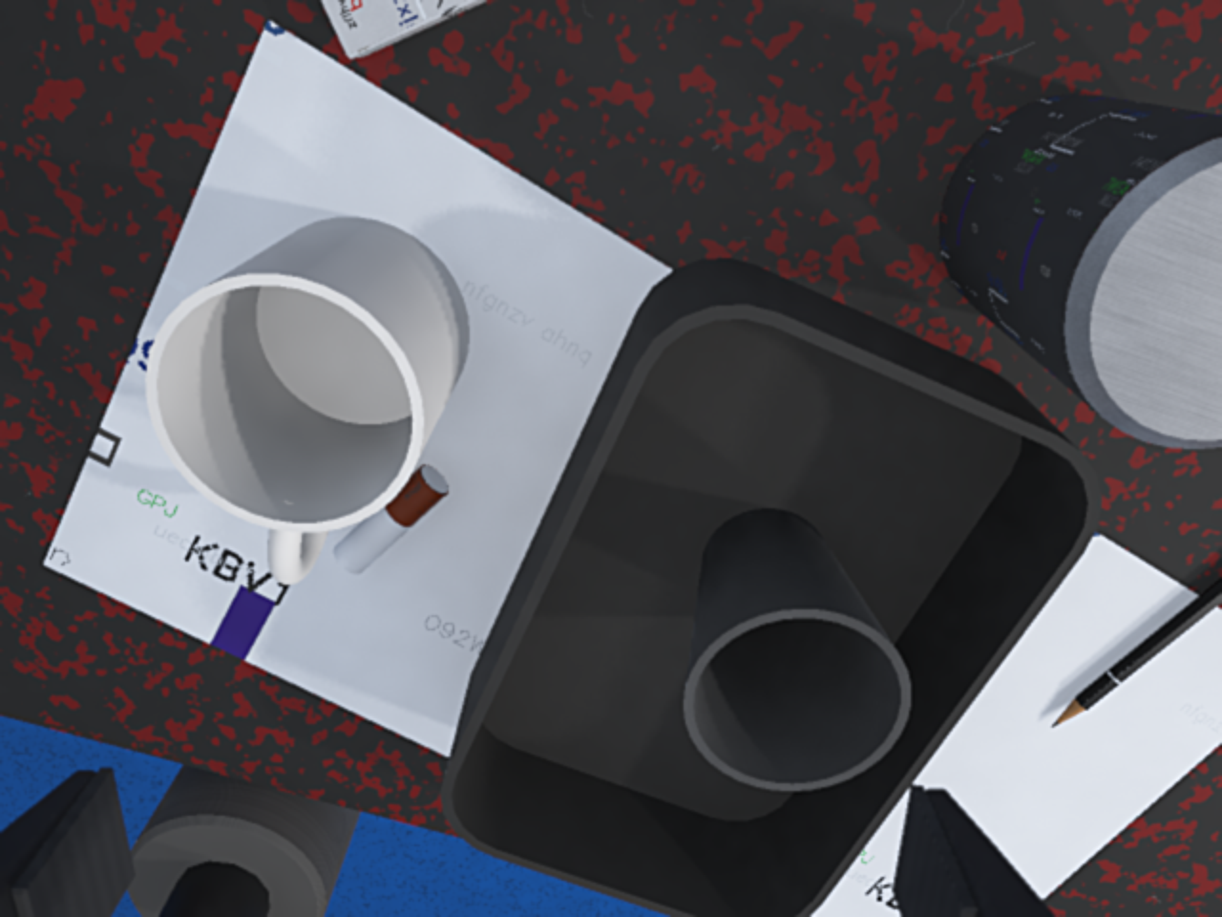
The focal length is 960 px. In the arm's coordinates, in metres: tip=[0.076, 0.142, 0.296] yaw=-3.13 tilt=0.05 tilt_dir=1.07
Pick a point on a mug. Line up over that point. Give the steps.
Mug: at (310, 381)
Where the gripper would land: (593, 319)
Error right in the image ≈ -0.100 m
Error up in the image ≈ -0.026 m
Image right, in the arm's axes = (cos(yaw), sin(yaw)) = (cos(-3.13), sin(-3.13)) = (-1.000, -0.012)
Image up, in the arm's axes = (-sin(yaw), cos(yaw)) = (0.012, -1.000)
Move = error right · image right + error up · image up = -0.100 · (-1.000, -0.012) + (-0.026) · (0.012, -1.000) = (0.100, 0.027) m
Target = tip + move = (0.076, 0.142) + (0.100, 0.027) = (0.176, 0.169) m
Distance to move = √(0.100² + 0.027²) = 0.104 m
Lined up already (within 0.02 m)? 0.104 ≥ 0.02, so no
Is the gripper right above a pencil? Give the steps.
Pencil: at (1144, 652)
Where the gripper would land: (593, 319)
Error right in the image ≈ 0.219 m
Error up in the image ≈ -0.125 m
Image right, in the arm's axes = (cos(yaw), sin(yaw)) = (cos(-3.13), sin(-3.13)) = (-1.000, -0.012)
Image up, in the arm's axes = (-sin(yaw), cos(yaw)) = (0.012, -1.000)
Move = error right · image right + error up · image up = 0.219 · (-1.000, -0.012) + (-0.125) · (0.012, -1.000) = (-0.221, 0.122) m
Target = tip + move = (0.076, 0.142) + (-0.221, 0.122) = (-0.145, 0.264) m
Distance to move = √((-0.221)² + 0.122²) = 0.252 m
Lined up (within 0.02 m)? 0.252 ≥ 0.02, so no
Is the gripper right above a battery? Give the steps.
Battery: at (392, 520)
Where the gripper would land: (593, 319)
Error right in the image ≈ -0.072 m
Error up in the image ≈ -0.075 m
Image right, in the arm's axes = (cos(yaw), sin(yaw)) = (cos(-3.13), sin(-3.13)) = (-1.000, -0.012)
Image up, in the arm's axes = (-sin(yaw), cos(yaw)) = (0.012, -1.000)
Move = error right · image right + error up · image up = -0.072 · (-1.000, -0.012) + (-0.075) · (0.012, -1.000) = (0.071, 0.076) m
Target = tip + move = (0.076, 0.142) + (0.071, 0.076) = (0.147, 0.218) m
Distance to move = √(0.071² + 0.076²) = 0.104 m
Lined up (within 0.02 m)? 0.104 ≥ 0.02, so no
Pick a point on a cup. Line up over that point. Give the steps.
Cup: at (787, 671)
Where the gripper would land: (593, 319)
Error right in the image ≈ 0.075 m
Error up in the image ≈ -0.118 m
Image right, in the arm's axes = (cos(yaw), sin(yaw)) = (cos(-3.13), sin(-3.13)) = (-1.000, -0.012)
Image up, in the arm's axes = (-sin(yaw), cos(yaw)) = (0.012, -1.000)
Move = error right · image right + error up · image up = 0.075 · (-1.000, -0.012) + (-0.118) · (0.012, -1.000) = (-0.076, 0.117) m
Target = tip + move = (0.076, 0.142) + (-0.076, 0.117) = (0.000, 0.259) m
Distance to move = √((-0.076)² + 0.117²) = 0.140 m
Lined up already (within 0.02 m)? 0.140 ≥ 0.02, so no
